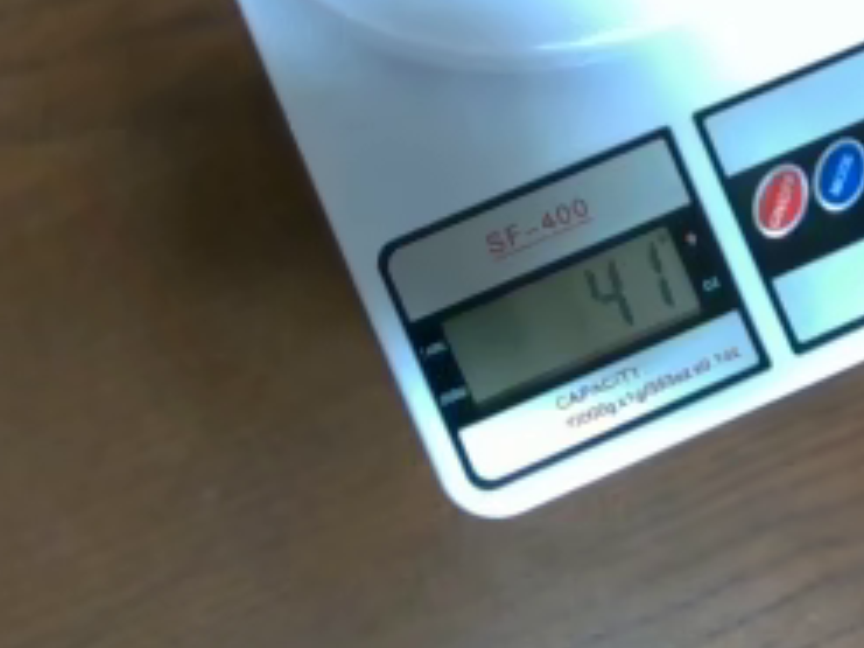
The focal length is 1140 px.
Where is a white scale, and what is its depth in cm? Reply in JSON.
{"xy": [690, 159], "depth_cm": 24.4}
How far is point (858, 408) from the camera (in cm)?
25.7
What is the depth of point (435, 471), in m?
0.25
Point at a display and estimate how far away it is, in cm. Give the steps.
Pixel: (603, 299)
Opposite edges: (460, 363), (682, 269)
Size in the image = √((682 − 460)² + (363 − 269)²) = 241 px
Physical size ≈ 5.1 cm
Depth = focal length × physical size ÷ size in the image = 1140 × 5.1 ÷ 241 = 24.1 cm
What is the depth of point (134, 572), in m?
0.25
